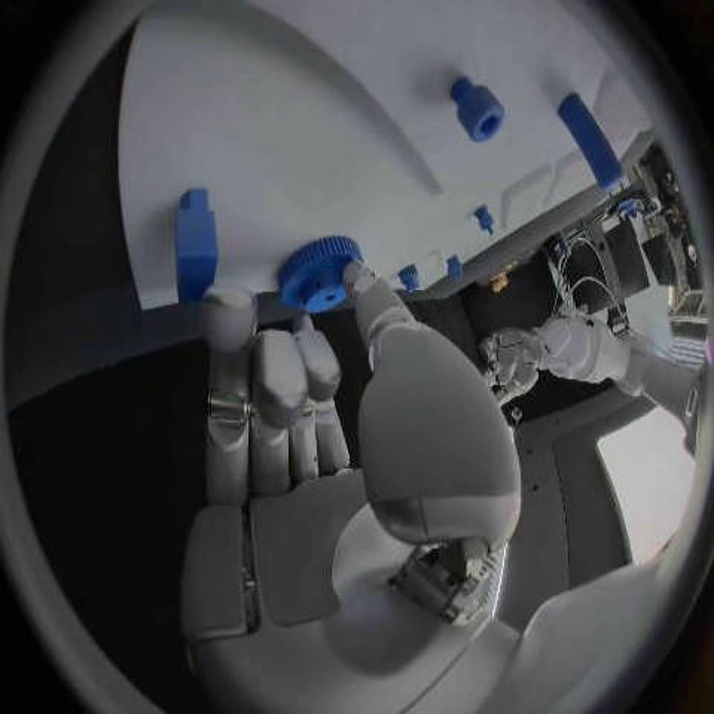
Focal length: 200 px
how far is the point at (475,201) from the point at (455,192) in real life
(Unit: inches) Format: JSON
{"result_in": 1.4}
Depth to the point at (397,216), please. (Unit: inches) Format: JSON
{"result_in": 4.5}
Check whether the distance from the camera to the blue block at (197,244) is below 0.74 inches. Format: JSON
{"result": false}
